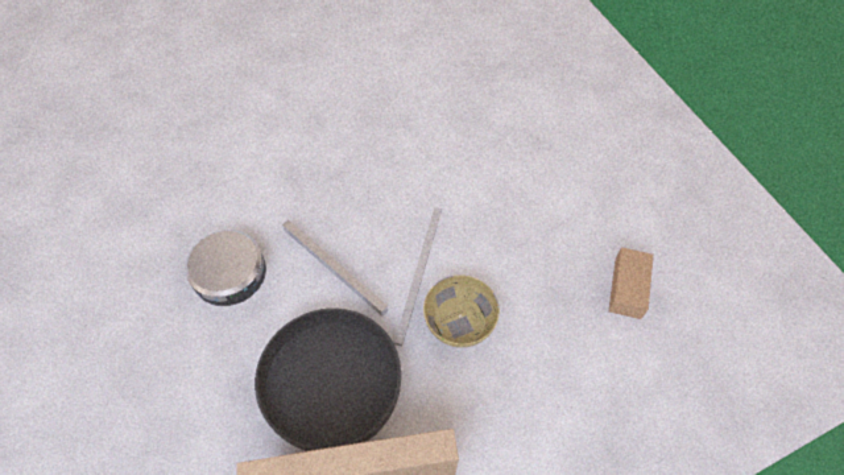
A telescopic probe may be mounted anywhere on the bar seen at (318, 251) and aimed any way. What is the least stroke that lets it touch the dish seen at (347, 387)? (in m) 0.02
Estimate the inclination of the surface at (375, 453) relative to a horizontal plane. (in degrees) 0
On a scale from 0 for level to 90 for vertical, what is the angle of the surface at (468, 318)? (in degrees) 0
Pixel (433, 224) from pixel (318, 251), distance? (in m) 0.14
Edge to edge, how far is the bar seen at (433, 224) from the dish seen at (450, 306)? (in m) 0.02
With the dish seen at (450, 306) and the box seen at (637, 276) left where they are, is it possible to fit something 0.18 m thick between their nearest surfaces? No.
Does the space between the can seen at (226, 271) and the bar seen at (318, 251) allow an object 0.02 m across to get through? Yes.
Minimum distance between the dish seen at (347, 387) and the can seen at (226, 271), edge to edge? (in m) 0.07
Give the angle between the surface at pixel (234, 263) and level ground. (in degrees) 0
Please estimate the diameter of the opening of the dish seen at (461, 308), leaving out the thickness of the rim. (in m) 0.08
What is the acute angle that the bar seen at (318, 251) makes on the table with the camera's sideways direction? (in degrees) 43
